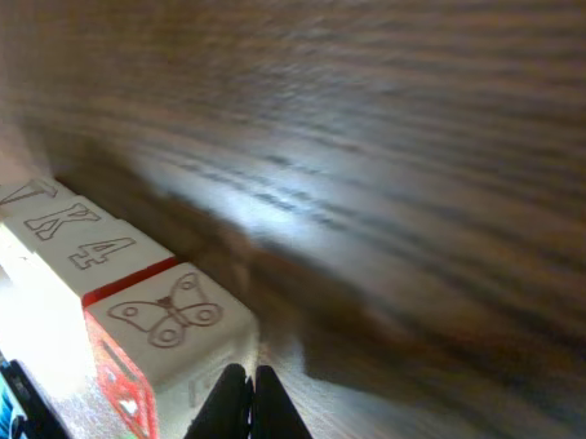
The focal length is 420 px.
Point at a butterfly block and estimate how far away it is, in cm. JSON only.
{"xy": [171, 328], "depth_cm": 9.6}
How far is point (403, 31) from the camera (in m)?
0.055
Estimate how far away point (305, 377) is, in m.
0.095
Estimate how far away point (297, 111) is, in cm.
7.2
